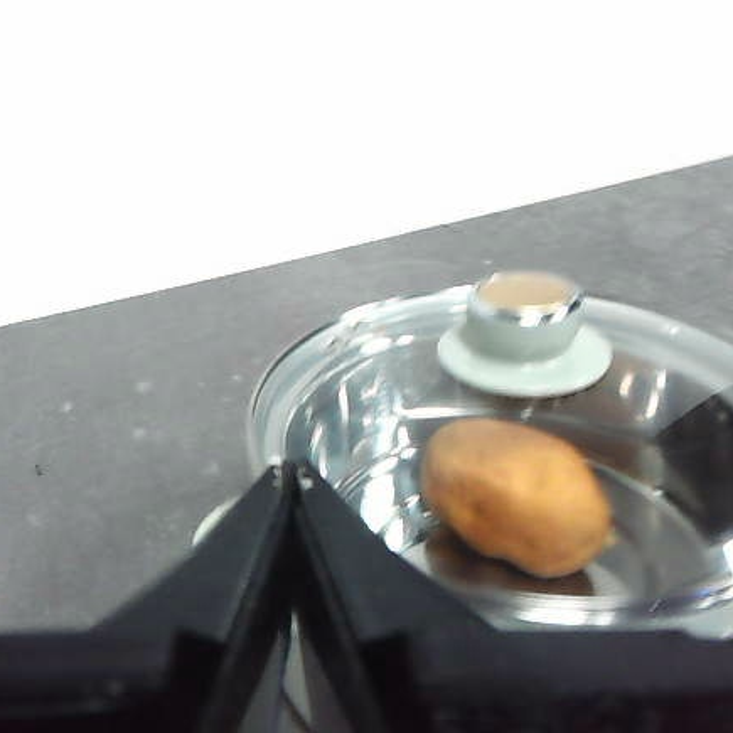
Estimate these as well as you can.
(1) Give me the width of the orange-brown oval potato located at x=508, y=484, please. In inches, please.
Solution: It's about 2.5 in across.
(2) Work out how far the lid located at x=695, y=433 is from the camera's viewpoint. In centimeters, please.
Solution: Estimated at 36.4 cm.
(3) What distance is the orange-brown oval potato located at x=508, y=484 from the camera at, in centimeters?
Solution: 35.1 cm, roughly.
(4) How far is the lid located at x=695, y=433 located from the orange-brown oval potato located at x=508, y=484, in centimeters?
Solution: Close to 9.5 cm.
